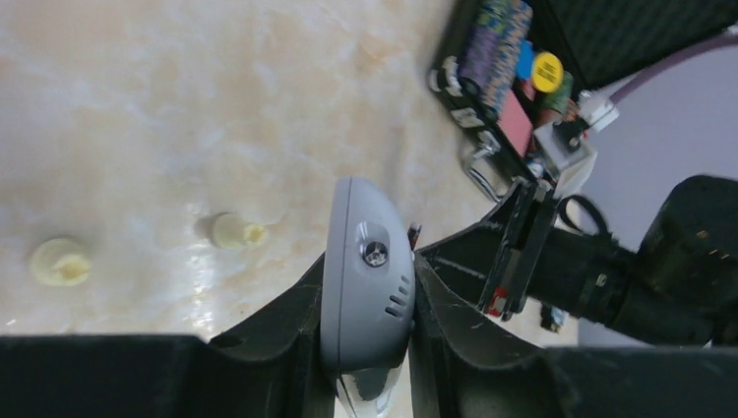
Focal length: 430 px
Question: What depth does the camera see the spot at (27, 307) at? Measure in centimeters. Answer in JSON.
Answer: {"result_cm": 21.3}

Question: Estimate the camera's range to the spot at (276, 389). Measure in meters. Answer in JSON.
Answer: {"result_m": 0.053}

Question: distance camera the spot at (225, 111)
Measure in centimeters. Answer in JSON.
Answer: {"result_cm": 28.6}

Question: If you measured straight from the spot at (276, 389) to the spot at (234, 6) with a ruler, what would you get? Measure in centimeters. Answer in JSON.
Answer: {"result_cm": 29.5}

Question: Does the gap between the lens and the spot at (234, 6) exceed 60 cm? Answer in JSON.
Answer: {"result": false}

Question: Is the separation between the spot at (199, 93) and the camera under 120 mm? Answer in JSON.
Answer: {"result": false}

